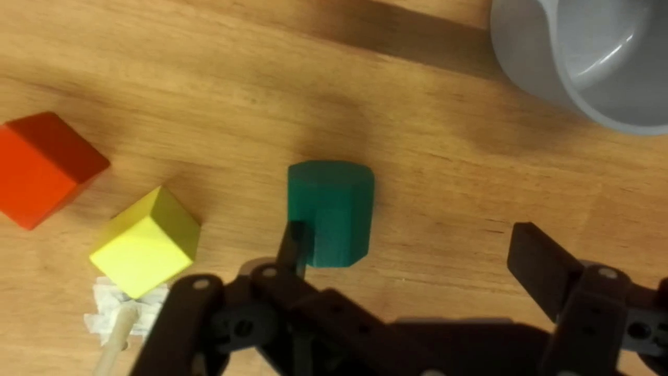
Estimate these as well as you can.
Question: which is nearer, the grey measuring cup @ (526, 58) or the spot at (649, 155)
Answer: The grey measuring cup @ (526, 58)

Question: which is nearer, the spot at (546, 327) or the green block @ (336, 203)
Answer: The green block @ (336, 203)

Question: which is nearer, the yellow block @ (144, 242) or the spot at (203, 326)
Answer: The spot at (203, 326)

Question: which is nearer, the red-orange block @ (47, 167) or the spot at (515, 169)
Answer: The red-orange block @ (47, 167)

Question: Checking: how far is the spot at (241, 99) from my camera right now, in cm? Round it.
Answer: 17 centimetres

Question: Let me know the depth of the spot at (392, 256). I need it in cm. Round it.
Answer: 21 centimetres

